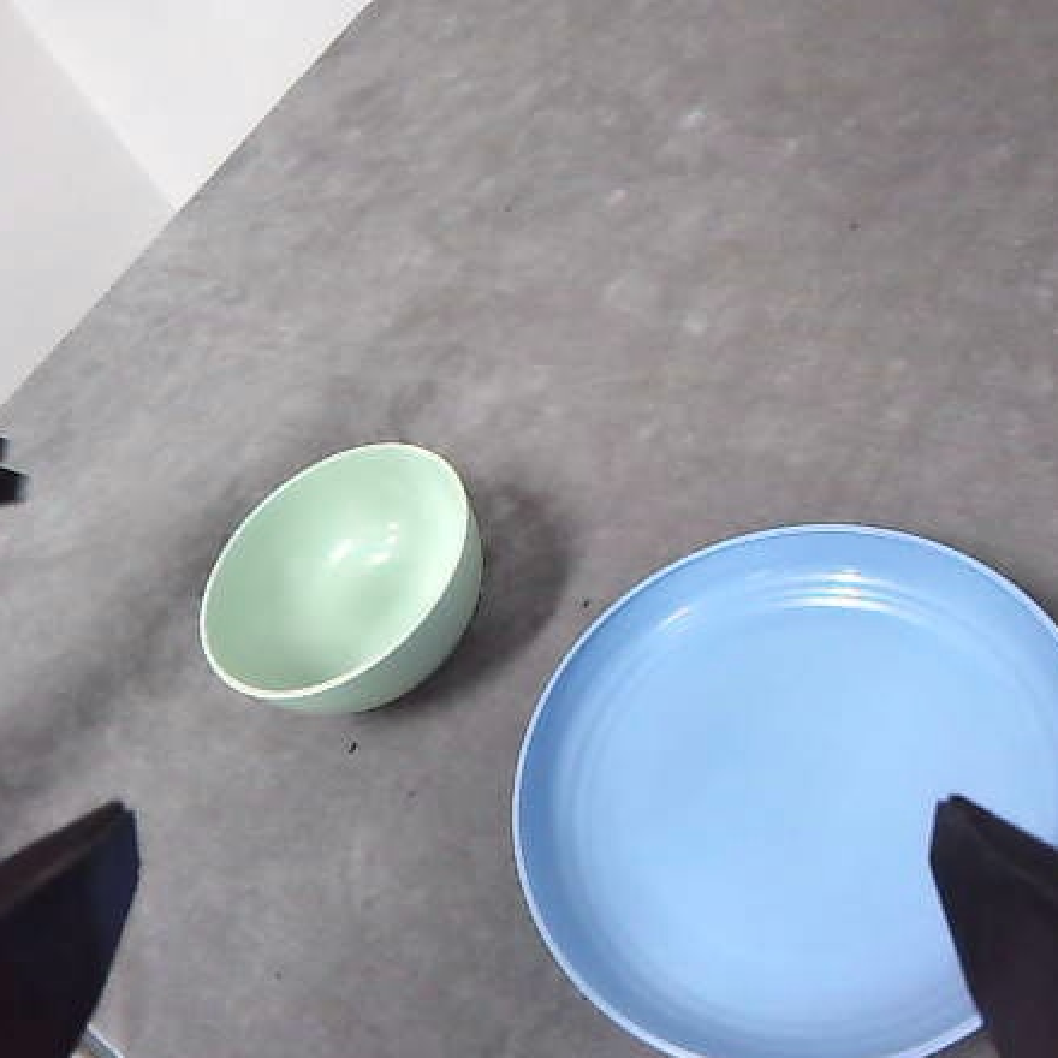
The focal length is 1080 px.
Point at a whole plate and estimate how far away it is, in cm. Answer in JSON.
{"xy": [816, 794], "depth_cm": 37.7}
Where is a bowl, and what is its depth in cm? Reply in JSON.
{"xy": [342, 578], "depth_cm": 54.7}
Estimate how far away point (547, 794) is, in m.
0.406
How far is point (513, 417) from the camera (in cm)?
56.5
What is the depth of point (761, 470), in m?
0.475
